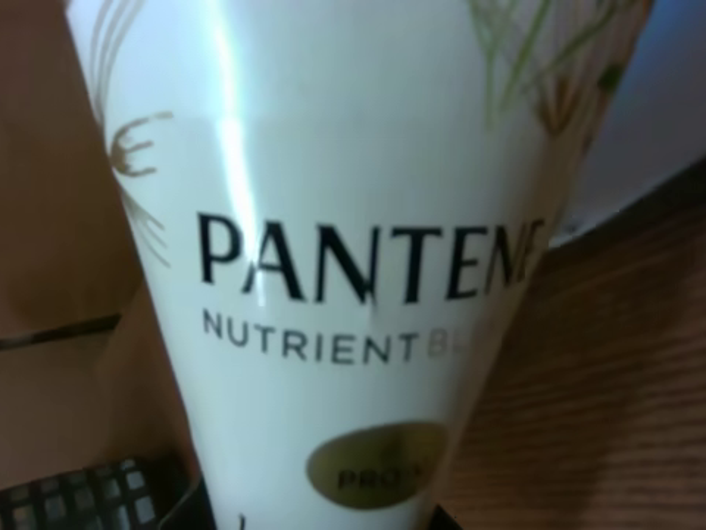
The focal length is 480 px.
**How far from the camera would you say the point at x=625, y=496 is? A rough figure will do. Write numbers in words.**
One hundred fifty-eight millimetres.

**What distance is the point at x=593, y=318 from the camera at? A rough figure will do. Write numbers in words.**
One hundred fifty-seven millimetres.

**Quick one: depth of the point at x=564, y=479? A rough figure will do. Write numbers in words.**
One hundred seventy-two millimetres.

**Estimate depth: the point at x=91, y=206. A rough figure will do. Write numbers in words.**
Three hundred fifty-five millimetres.

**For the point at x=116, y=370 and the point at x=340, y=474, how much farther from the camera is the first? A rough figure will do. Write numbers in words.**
Five hundred eighty millimetres.

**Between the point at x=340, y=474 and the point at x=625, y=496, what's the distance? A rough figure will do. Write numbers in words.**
One hundred forty-two millimetres.

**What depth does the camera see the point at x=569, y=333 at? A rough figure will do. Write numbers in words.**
One hundred sixty-four millimetres.

